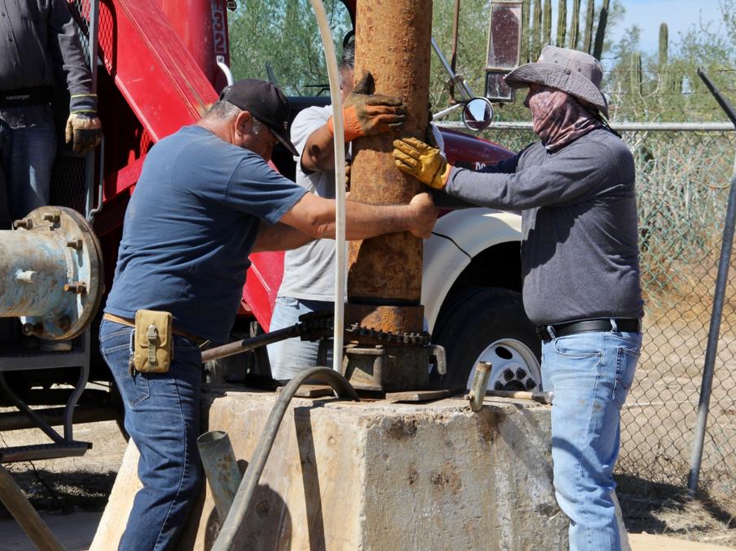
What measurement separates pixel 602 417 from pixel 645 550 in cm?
175

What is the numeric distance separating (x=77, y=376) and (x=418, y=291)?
2447mm

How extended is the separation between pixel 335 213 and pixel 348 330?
40cm

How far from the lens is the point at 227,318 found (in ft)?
11.6

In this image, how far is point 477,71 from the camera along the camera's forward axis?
1653cm

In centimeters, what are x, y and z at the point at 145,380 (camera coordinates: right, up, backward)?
(-70, -33, -335)

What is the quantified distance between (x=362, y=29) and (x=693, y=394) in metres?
7.32

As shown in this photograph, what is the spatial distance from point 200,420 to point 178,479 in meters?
0.29

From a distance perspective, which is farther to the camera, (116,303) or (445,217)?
(445,217)

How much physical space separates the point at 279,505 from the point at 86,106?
2.38 meters

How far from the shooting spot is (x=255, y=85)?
357cm

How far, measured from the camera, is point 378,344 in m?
3.52

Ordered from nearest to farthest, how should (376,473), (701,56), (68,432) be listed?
(376,473) → (68,432) → (701,56)

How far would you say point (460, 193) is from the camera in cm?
356

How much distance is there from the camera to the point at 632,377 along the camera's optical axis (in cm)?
366

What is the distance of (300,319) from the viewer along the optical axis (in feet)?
12.2

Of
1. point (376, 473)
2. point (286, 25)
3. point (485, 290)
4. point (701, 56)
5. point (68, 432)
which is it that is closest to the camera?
point (376, 473)

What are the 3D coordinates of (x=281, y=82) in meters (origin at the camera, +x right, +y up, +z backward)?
(-0.60, 1.34, -7.43)

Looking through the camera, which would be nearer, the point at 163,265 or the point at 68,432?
the point at 163,265

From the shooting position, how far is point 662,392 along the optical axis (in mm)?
10015

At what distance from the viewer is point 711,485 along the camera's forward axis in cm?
651

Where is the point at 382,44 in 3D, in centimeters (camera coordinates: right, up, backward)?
(5, 76, -350)

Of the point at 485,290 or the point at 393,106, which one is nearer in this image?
the point at 393,106
